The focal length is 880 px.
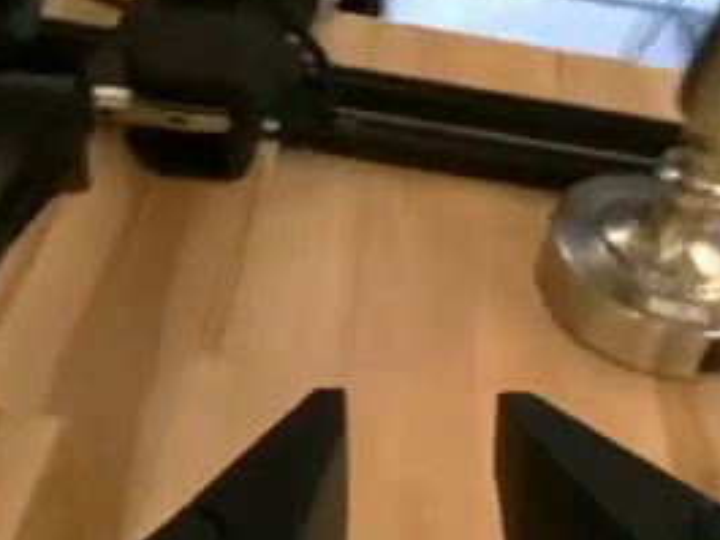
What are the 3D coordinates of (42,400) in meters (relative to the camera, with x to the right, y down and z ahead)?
(-0.135, 0.055, 0.372)

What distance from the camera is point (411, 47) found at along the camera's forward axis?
0.64m

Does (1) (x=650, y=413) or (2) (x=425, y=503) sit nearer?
(2) (x=425, y=503)

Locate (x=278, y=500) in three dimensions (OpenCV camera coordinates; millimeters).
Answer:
(-7, 20, 74)

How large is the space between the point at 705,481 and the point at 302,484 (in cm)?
35.9

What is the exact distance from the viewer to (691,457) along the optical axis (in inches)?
15.74

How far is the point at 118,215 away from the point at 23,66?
23.4cm

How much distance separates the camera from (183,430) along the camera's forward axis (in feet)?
1.22

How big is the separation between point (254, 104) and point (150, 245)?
223mm

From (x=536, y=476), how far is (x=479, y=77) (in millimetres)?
558

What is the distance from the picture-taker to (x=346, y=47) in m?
0.62

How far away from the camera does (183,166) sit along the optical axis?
0.27 metres

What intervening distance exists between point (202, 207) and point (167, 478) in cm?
17.5

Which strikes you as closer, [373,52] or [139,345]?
[139,345]

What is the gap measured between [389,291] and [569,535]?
37.3 centimetres

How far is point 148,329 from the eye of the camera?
1.346ft

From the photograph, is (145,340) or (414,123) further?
(414,123)

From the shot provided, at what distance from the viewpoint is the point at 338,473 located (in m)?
0.09

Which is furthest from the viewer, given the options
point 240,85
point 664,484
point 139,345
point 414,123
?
point 414,123

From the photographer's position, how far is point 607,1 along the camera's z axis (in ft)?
9.18

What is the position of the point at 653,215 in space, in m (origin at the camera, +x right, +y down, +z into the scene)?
(0.146, -0.027, 0.441)

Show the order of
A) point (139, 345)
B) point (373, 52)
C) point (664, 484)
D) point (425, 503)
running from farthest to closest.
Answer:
point (373, 52), point (139, 345), point (425, 503), point (664, 484)

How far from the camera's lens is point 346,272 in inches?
18.04
